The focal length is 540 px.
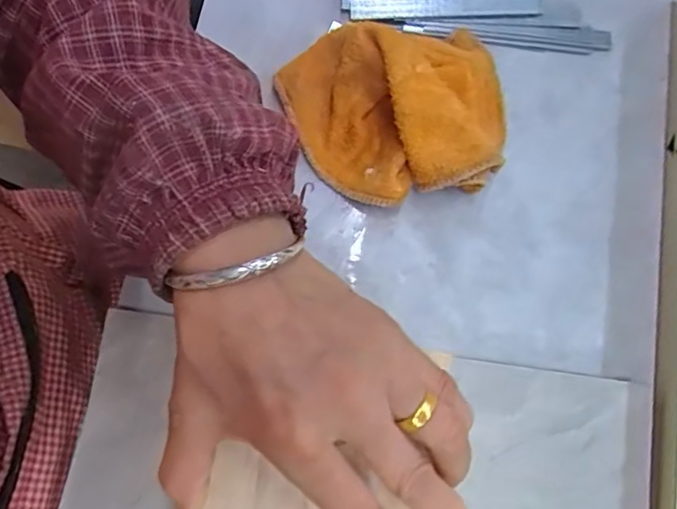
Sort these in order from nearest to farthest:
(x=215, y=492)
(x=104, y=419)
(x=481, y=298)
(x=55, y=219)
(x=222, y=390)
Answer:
(x=222, y=390), (x=215, y=492), (x=104, y=419), (x=481, y=298), (x=55, y=219)

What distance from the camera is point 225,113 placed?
19.2cm

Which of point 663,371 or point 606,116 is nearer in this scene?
point 663,371

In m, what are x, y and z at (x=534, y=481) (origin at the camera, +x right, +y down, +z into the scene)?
(0.103, 0.120, 0.298)

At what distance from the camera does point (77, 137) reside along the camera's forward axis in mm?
195

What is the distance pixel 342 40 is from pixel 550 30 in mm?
140

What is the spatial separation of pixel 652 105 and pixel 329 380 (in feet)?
0.90

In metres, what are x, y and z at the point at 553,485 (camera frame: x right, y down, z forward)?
(0.112, 0.121, 0.298)

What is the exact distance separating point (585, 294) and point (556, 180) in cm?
6.9

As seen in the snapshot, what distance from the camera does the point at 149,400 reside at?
0.934 ft

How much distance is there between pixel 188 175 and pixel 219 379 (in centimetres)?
7.5

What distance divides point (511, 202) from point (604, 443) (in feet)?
0.46

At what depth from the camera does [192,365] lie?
20.0 centimetres

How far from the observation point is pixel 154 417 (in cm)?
28.3

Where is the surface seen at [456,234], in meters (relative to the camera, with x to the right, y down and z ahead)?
(0.069, -0.012, 0.324)

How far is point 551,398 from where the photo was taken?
30.0 centimetres

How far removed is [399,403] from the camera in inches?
8.18

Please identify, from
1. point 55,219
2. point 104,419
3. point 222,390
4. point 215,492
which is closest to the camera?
point 222,390

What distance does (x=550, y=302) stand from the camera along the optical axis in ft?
1.05

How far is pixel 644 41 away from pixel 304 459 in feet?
1.08

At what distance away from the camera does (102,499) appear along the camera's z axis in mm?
283

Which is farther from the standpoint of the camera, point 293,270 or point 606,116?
point 606,116
